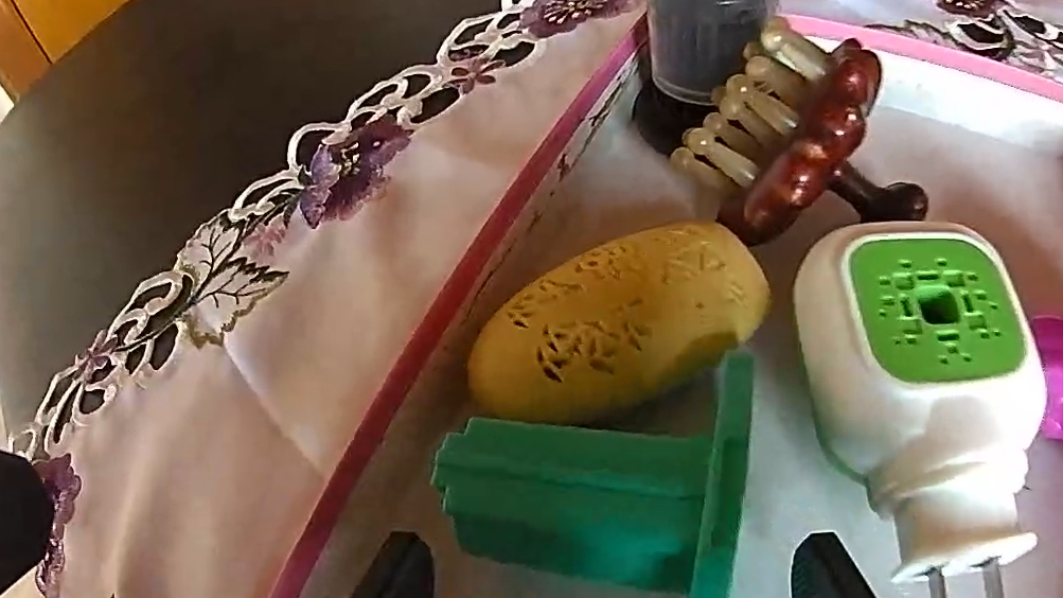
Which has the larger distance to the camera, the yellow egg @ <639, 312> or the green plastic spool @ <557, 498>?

the yellow egg

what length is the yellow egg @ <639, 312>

7.3 cm

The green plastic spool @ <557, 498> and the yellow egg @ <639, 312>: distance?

4.8 cm

